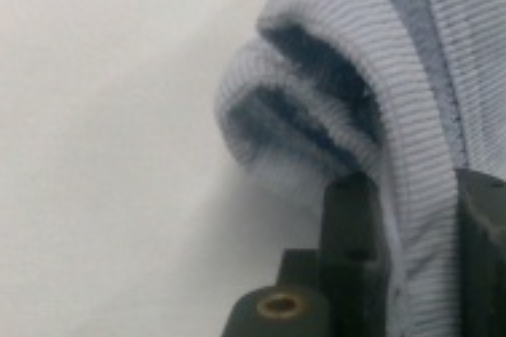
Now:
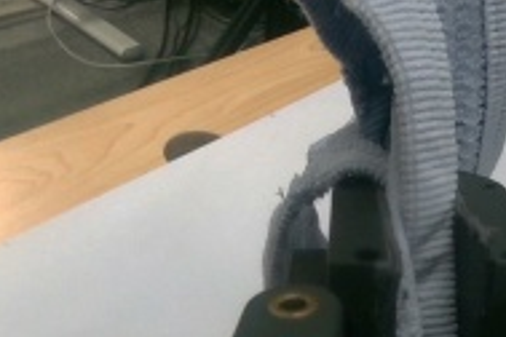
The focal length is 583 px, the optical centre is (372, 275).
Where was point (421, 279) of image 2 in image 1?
moved
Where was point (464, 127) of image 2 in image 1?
moved
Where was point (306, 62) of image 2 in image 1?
out of view
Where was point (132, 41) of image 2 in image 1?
out of view
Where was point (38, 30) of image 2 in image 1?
out of view
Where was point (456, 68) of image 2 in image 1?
moved
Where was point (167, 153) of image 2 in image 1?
out of view
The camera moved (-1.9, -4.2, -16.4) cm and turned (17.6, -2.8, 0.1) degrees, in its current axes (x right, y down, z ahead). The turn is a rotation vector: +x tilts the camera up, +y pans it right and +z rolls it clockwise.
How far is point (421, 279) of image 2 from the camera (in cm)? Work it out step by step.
Match in image 1: it moved, so can't triangulate
Estimated depth: about 10.1 cm
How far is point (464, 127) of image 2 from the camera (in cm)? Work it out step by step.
Match in image 1: it moved, so can't triangulate
Estimated depth: about 11.6 cm
